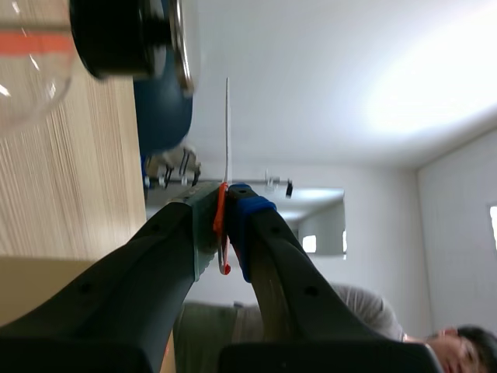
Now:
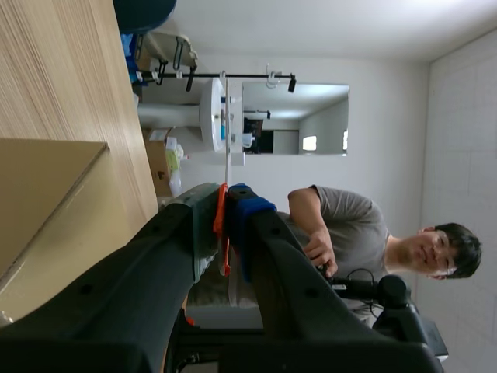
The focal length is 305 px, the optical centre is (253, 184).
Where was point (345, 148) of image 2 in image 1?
[344, 248]
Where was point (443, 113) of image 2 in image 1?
[437, 214]
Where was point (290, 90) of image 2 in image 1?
[288, 194]
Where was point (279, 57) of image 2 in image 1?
[277, 165]
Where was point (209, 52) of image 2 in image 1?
[213, 161]
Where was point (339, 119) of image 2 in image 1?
[337, 220]
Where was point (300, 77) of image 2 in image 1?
[297, 182]
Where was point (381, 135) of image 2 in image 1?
[380, 236]
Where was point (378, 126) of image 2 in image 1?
[375, 227]
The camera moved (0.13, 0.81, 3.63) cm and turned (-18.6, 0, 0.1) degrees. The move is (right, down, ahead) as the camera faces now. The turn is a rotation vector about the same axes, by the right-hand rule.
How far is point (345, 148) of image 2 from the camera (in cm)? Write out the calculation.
Same point in image 1: (344, 248)
Lens distortion: small
Without the rotation = (344, 248) rotated by (18.6, 0, -0.1) degrees = (343, 148)
Shift in x = 343 - 345 = -2 px, too small to triangulate
Depth ≈ 246.1 cm
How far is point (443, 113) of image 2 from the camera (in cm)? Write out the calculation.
Same point in image 1: (437, 214)
Lens distortion: small
Without the rotation = (437, 214) rotated by (18.6, 0, -0.1) degrees = (441, 113)
Shift in x = 441 - 443 = -2 px, too small to triangulate
Depth ≈ 220.8 cm
